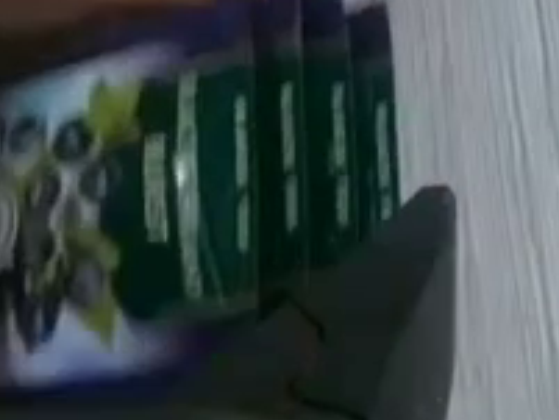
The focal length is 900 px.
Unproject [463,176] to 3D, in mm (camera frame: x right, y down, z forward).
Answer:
(47, -8, 229)

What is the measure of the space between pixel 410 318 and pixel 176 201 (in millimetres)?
81

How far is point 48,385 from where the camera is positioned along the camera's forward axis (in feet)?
0.519

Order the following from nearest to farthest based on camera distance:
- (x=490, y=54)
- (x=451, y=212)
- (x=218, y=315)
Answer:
(x=451, y=212), (x=218, y=315), (x=490, y=54)

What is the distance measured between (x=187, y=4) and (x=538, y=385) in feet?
0.412

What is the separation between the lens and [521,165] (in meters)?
0.235

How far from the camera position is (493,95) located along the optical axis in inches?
9.37

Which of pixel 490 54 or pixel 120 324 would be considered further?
pixel 490 54

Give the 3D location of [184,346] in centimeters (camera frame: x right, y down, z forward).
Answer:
(-1.3, 2.0, 14.7)

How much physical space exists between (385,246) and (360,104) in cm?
7.2

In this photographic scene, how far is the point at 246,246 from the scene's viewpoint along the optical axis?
0.145 meters

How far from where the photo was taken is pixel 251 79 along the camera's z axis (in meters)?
0.150

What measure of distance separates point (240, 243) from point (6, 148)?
0.052 meters

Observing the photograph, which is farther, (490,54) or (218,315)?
(490,54)

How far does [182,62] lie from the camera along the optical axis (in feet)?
0.511

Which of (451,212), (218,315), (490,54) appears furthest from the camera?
(490,54)

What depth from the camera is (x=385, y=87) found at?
15.9cm

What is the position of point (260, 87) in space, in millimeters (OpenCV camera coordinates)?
(-3, -20, 153)

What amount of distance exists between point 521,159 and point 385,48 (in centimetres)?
9.0

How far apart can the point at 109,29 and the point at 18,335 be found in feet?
0.175

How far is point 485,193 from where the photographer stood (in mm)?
230

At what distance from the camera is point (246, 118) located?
0.489ft
